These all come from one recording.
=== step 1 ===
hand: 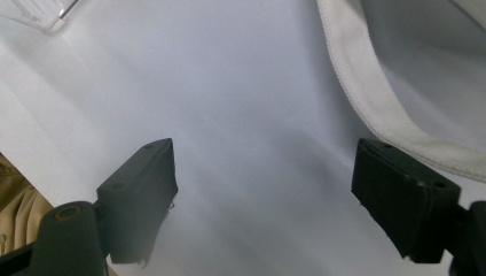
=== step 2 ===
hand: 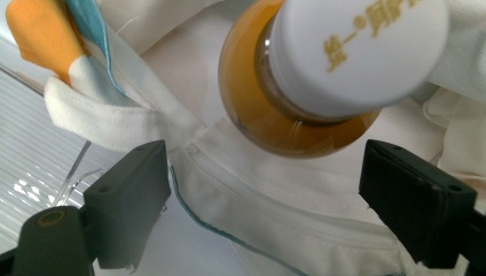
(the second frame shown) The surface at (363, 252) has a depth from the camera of 19.5 centimetres.
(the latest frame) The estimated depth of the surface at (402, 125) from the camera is 20.6 centimetres.
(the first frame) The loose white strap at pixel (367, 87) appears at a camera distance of 11.9 centimetres.
